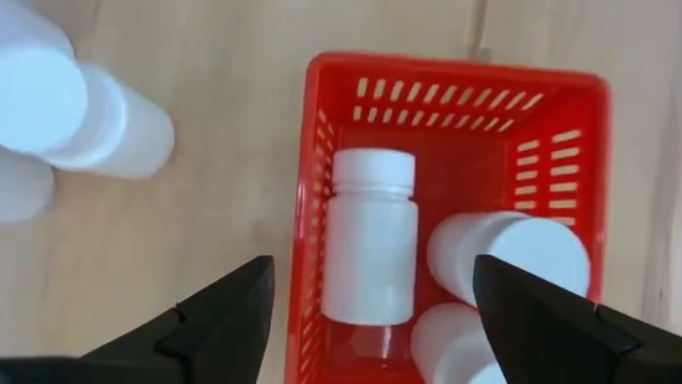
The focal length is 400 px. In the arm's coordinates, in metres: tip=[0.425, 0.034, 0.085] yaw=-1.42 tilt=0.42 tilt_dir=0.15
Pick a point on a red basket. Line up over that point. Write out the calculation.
Red basket: pixel (447, 87)
Spot straight below the gripper: (372, 261)
Error right in the image ≈ 0.030 m
Error up in the image ≈ 0.068 m
Image right, in the arm's axes = (cos(yaw), sin(yaw)) = (cos(-1.42), sin(-1.42)) = (0.150, -0.989)
Image up, in the arm's axes = (-sin(yaw), cos(yaw)) = (0.989, 0.150)
Move = error right · image right + error up · image up = 0.030 · (0.150, -0.989) + 0.068 · (0.989, 0.150) = (0.072, -0.019) m
New position = tip + move = (0.425, 0.034) + (0.072, -0.019) = (0.497, 0.015) m
Length of the move = √(0.072² + (-0.019)²) = 0.074 m
Lined up to begin with (within 0.02 m)? 0.074 ≥ 0.02, so no
